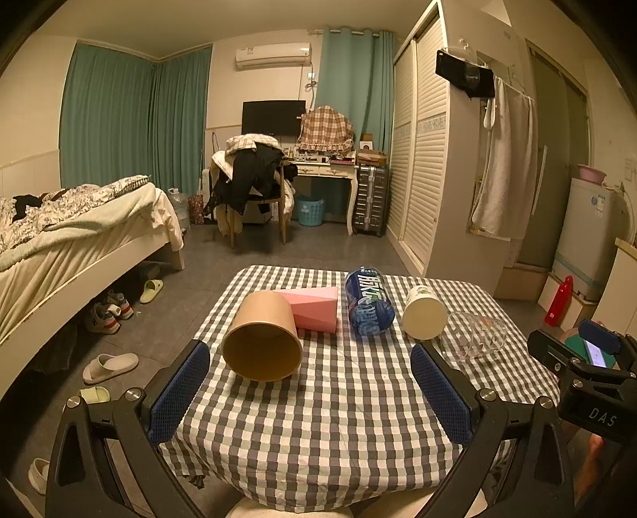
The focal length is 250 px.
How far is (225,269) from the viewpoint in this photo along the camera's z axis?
63.96 inches

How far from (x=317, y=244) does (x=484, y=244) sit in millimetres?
1385

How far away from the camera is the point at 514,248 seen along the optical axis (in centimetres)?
122.4

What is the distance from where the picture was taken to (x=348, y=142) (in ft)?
7.58

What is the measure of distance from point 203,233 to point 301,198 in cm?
110.3

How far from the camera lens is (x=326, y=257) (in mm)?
1911

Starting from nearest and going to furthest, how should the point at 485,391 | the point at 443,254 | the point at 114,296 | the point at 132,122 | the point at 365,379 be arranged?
the point at 485,391 → the point at 365,379 → the point at 114,296 → the point at 443,254 → the point at 132,122

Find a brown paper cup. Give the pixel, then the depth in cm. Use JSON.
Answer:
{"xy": [261, 337], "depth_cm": 31.3}

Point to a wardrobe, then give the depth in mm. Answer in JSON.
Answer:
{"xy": [430, 167], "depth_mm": 1401}

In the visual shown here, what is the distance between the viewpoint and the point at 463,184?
1090 millimetres

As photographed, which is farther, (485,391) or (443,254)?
(443,254)

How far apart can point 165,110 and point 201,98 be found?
1.978ft

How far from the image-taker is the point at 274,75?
212.9cm

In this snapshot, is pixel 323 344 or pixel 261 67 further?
pixel 261 67

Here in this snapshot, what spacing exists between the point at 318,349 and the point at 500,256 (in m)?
1.55

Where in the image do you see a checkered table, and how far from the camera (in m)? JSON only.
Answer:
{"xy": [339, 403], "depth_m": 0.236}

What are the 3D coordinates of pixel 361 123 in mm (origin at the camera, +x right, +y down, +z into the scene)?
(566, -1630, 2282)

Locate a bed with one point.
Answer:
(80,235)

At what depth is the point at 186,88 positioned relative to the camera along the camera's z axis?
2.25m

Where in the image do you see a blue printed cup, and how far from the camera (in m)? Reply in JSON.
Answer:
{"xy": [368, 305], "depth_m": 0.320}

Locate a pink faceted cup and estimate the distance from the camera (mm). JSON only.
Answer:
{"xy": [317, 309], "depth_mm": 326}

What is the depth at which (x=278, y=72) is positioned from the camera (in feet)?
6.94

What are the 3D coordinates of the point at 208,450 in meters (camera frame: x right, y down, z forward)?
(-0.095, 0.169, 0.172)
